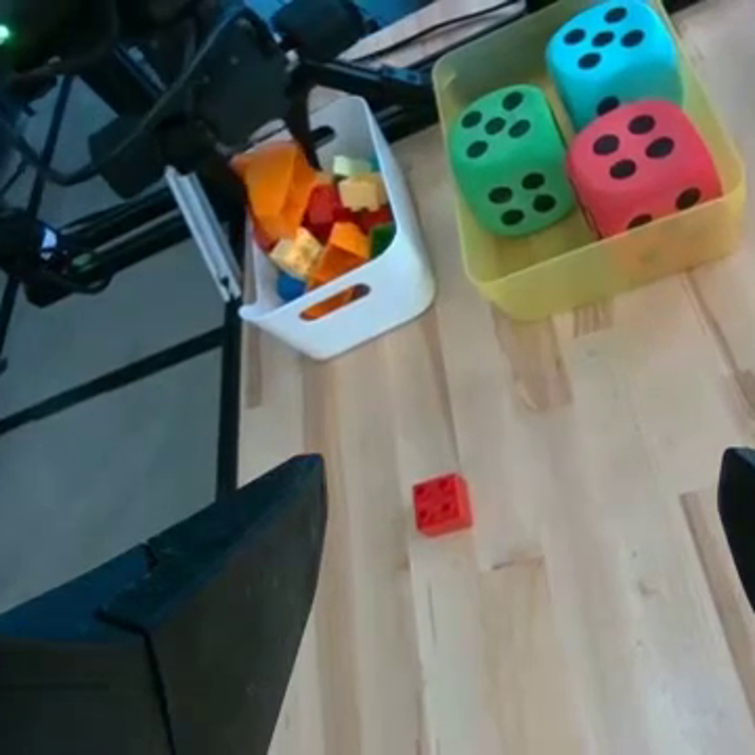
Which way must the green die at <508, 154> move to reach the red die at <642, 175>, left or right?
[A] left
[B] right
[B] right
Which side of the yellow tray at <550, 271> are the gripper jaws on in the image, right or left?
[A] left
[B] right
[A] left
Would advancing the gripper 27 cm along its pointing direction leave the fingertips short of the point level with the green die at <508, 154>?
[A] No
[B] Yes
[B] Yes
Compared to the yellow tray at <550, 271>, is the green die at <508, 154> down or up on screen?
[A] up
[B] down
[A] up
